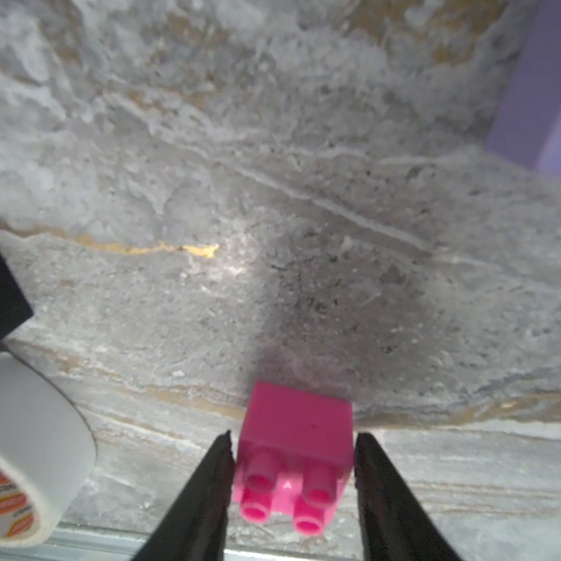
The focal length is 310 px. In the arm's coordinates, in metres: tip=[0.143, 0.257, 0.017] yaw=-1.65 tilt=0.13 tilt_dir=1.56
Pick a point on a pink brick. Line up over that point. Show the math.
Pink brick: at (295, 456)
Spot straight below the gripper: (299, 453)
Error right in the picture ~ 0.000 m
Error up in the picture ~ 0.009 m
Picture right, in the arm's axes = (cos(yaw), sin(yaw)) = (cos(-1.65), sin(-1.65)) = (-0.079, -0.997)
Picture up, in the arm's axes = (-sin(yaw), cos(yaw)) = (0.997, -0.079)
Move = error right * picture right + error up * picture up = 0.000 * (-0.079, -0.997) + 0.009 * (0.997, -0.079) = (0.009, -0.001) m
New position = tip + move = (0.143, 0.257) + (0.009, -0.001) = (0.152, 0.256) m
Distance to move = sqrt(0.009**2 + (-0.001)**2) = 0.009 m
Lined up already (within 0.02 m)? 0.009 < 0.02, so yes
